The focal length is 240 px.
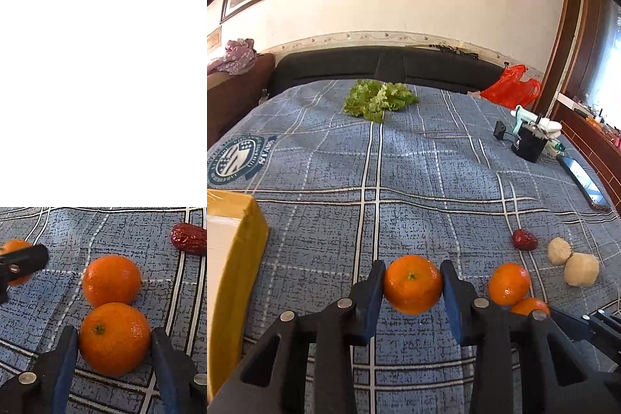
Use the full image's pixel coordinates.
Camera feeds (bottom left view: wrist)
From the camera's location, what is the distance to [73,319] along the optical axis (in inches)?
6.20

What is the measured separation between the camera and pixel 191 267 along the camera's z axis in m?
0.146

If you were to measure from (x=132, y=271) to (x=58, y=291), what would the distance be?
67mm

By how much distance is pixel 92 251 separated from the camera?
0.179 metres

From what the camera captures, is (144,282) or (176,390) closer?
(176,390)

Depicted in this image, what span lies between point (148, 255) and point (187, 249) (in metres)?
0.028

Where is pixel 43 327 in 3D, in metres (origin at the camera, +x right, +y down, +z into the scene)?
(-0.042, 0.012, 0.163)

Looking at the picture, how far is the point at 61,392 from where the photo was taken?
0.084 m

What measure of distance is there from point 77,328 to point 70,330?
39 millimetres

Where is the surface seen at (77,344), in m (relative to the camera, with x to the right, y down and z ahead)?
(-0.013, 0.017, 0.116)

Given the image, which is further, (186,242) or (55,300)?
(55,300)

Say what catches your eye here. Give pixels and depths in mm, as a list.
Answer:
- red date (192, 239): 140 mm

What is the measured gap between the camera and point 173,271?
0.148 m

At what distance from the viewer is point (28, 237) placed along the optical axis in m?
0.225

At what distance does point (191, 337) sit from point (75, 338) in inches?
2.43

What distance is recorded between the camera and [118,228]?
18.5 centimetres

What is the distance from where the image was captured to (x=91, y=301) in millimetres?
140

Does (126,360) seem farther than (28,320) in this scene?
No
